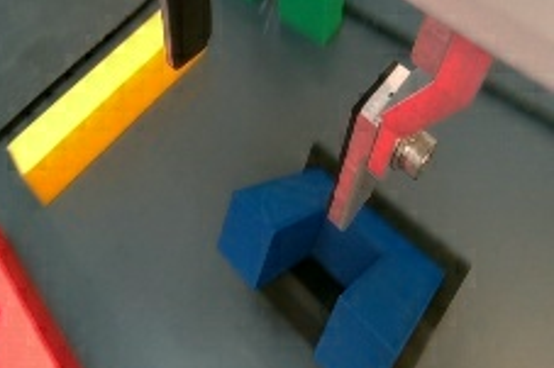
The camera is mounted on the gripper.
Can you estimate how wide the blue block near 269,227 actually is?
approx. 0.049 metres
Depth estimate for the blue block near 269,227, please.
approx. 0.197 metres
